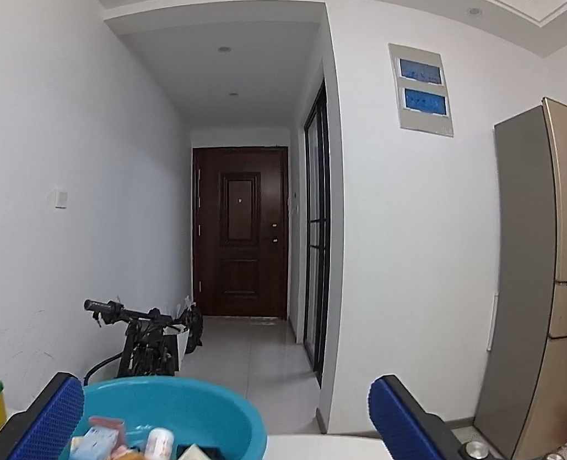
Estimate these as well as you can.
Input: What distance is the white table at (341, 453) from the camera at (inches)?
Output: about 19.0 inches
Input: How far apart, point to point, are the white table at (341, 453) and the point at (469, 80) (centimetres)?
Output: about 195.7 centimetres
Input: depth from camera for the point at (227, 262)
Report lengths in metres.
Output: about 4.179 metres
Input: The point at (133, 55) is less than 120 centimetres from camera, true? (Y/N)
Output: N
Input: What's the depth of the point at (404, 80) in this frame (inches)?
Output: about 62.7 inches
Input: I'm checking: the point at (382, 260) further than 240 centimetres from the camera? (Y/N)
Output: N
